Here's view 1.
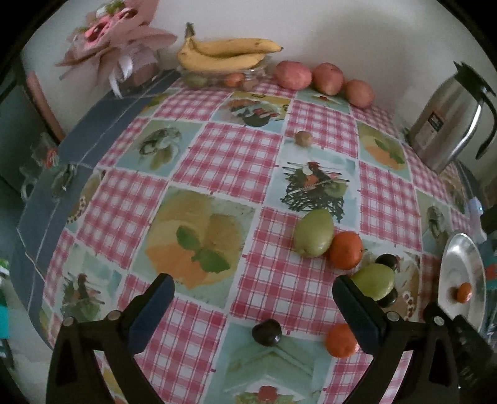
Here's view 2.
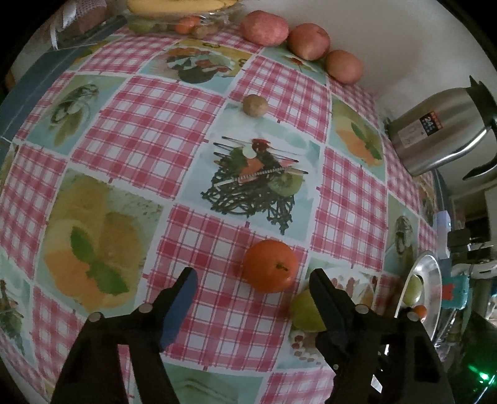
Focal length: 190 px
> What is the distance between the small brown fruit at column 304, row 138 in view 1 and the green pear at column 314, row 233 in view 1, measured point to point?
0.148 m
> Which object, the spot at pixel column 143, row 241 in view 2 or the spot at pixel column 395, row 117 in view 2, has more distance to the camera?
the spot at pixel column 395, row 117 in view 2
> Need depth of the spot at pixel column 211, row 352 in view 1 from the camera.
0.151 m
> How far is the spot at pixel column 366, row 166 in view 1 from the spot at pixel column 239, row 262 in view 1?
0.242 m
